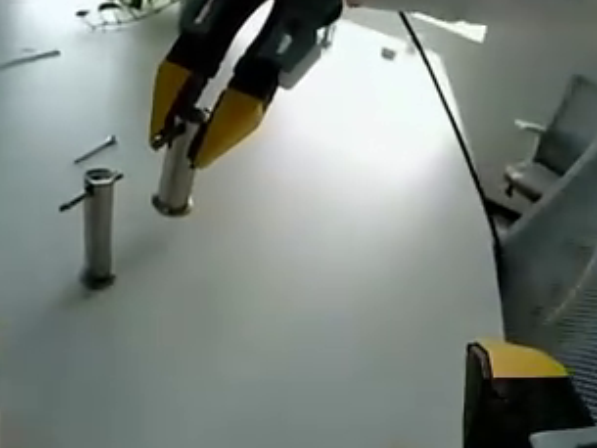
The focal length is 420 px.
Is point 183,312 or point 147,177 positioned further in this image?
point 147,177

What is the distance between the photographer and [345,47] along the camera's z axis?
1.06 m

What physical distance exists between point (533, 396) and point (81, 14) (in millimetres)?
767

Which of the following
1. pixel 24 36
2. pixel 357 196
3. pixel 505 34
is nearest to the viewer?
pixel 357 196

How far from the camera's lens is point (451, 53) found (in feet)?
7.00

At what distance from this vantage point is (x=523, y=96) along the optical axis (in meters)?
2.10

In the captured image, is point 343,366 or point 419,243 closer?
point 343,366

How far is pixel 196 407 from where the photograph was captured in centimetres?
16.1

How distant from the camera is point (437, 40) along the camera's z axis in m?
2.12

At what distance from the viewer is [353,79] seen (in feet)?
2.46

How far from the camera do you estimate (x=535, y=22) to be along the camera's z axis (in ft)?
0.83

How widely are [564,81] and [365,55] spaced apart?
172.7 cm

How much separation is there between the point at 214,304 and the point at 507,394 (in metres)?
0.16

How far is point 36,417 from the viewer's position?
12.8cm

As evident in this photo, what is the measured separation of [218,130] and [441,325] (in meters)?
0.18

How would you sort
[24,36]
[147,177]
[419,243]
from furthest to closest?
[24,36] → [419,243] → [147,177]

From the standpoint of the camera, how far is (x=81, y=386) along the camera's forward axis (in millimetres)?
148

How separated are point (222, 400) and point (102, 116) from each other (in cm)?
29.0

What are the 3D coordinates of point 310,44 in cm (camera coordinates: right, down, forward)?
(0.9, -9.8, 21.3)

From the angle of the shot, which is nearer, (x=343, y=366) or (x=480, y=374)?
(x=480, y=374)

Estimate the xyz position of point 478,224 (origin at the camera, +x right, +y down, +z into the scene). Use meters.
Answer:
(0.180, 0.005, 0.387)

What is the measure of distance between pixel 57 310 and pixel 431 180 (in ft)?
1.26

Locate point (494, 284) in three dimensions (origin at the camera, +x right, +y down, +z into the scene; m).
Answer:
(0.158, 0.052, 0.307)
